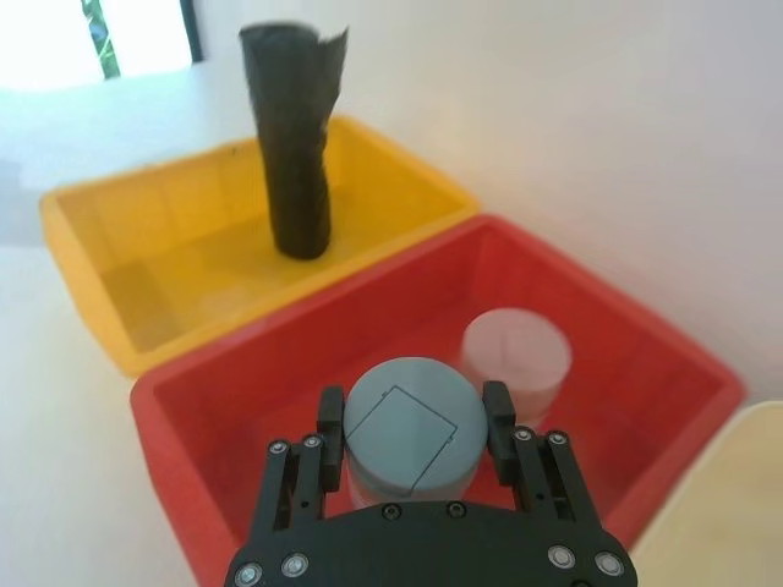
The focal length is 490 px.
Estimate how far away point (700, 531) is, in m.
0.25
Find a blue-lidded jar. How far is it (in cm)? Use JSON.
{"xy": [411, 431], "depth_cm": 15.5}
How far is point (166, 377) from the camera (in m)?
0.22
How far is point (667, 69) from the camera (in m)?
0.28
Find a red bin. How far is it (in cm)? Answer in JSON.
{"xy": [222, 404], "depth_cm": 25.3}
